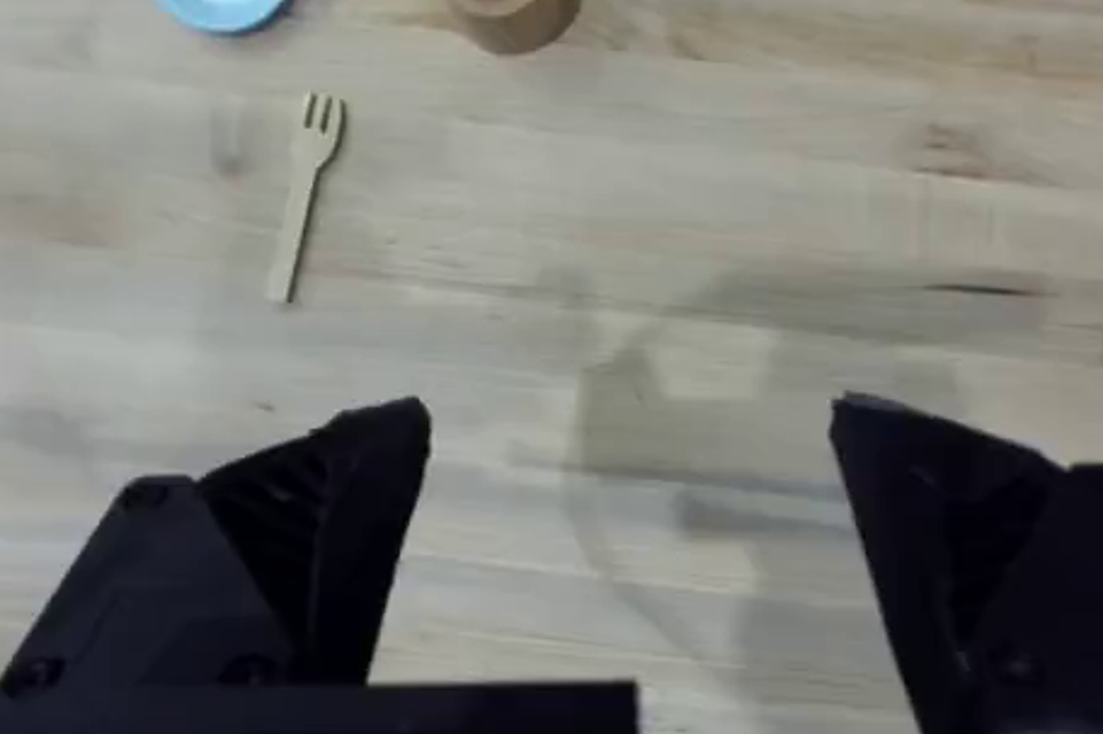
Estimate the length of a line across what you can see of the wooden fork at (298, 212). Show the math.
True size ≈ 11.4 cm
Edge pixels: (275, 302), (329, 95)
Size in the image = √((329 - 275)² + (302 - 95)²) = 214 px
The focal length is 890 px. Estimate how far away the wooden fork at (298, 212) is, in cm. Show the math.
Distance from the camera = focal length · true size / size in the image = 890 · 11.4 / 214 = 47.4 cm
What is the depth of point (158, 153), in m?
0.478
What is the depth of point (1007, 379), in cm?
47.5
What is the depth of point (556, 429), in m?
0.481
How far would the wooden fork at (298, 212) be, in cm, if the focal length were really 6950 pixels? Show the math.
Distance from the camera = focal length · true size / size in the image = 6950 · 11.4 / 214 = 370.2 cm
